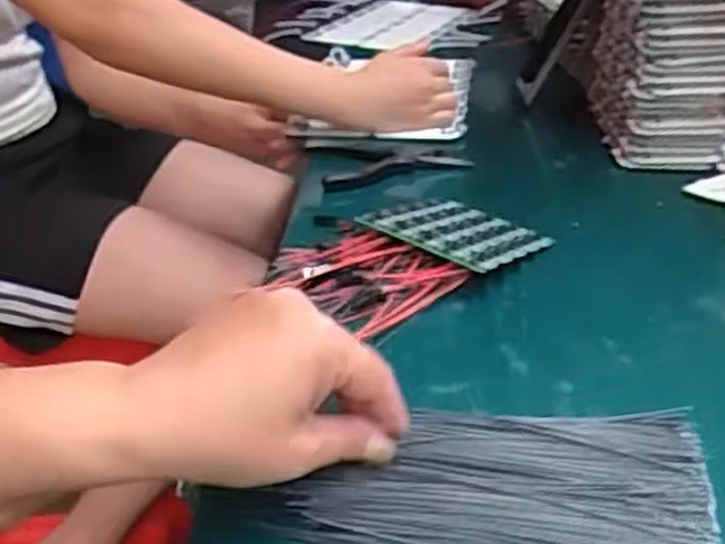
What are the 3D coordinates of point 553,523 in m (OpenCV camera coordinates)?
(0.087, 0.113, 0.387)

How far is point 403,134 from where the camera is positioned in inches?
34.85

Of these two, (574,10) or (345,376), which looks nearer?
(345,376)

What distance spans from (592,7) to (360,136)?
32.8 cm

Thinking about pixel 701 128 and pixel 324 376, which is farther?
pixel 701 128

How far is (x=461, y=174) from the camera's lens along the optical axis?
2.649ft

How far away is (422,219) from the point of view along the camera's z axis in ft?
2.10

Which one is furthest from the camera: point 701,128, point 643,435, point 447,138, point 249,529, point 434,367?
point 447,138

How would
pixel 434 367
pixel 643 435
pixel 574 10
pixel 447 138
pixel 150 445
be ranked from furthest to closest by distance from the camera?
pixel 574 10 → pixel 447 138 → pixel 434 367 → pixel 643 435 → pixel 150 445

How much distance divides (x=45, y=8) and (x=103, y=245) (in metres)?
0.28

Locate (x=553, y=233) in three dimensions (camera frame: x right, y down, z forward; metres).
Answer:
(0.154, -0.031, 0.677)

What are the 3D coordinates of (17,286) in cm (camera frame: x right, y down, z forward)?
(-36.0, 1.4, 95.6)

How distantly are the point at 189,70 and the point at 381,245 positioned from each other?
335mm

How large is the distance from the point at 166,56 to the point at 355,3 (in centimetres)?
73.1

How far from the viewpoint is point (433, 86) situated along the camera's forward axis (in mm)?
886

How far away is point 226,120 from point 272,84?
0.13 meters

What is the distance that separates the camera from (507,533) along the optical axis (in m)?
0.38

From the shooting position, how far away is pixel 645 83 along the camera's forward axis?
792mm

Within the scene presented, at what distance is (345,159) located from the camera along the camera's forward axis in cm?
81.9

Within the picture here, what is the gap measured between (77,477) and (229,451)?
0.182ft

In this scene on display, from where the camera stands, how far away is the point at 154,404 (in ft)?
1.13

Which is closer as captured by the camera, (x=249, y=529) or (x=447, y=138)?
(x=249, y=529)

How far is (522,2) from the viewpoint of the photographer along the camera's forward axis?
4.328 feet
